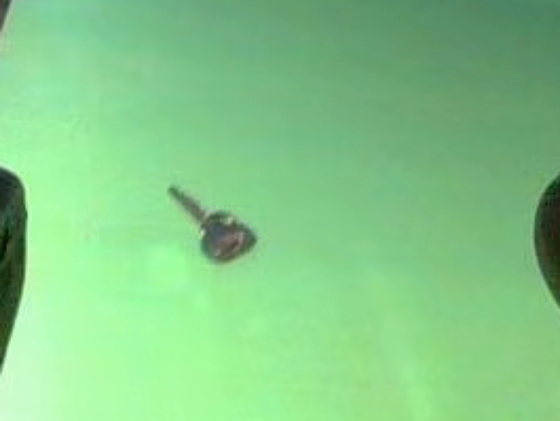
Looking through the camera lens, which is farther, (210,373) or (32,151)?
(32,151)

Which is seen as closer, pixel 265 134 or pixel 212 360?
pixel 212 360

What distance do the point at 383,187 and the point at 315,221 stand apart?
0.05m

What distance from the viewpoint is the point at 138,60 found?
19.31 inches

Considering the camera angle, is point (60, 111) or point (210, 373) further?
point (60, 111)

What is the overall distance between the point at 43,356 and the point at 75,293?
0.111 feet

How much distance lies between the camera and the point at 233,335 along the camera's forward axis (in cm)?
36.6

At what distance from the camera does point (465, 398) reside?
1.195ft

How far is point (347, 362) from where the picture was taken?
0.37m

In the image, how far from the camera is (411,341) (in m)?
0.38

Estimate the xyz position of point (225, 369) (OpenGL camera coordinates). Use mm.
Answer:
(-22, -64, -353)

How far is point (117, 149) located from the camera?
1.416 feet

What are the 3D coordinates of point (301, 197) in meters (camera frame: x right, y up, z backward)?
(0.010, 0.006, -0.433)

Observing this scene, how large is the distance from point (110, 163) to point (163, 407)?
0.14 meters

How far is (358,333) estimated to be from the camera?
379 mm

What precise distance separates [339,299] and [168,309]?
77mm

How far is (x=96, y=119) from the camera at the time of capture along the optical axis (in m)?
0.45

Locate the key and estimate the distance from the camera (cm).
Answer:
(216, 229), 40.1 cm
